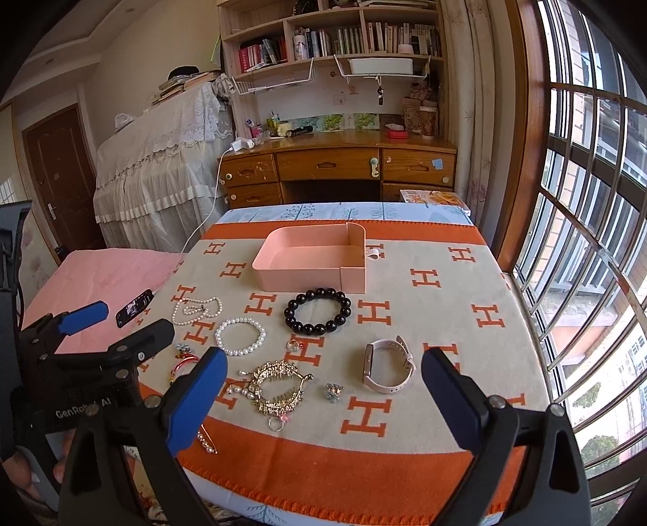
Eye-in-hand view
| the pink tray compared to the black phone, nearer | the pink tray |
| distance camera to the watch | 0.29 metres |
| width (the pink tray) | 0.19 metres |
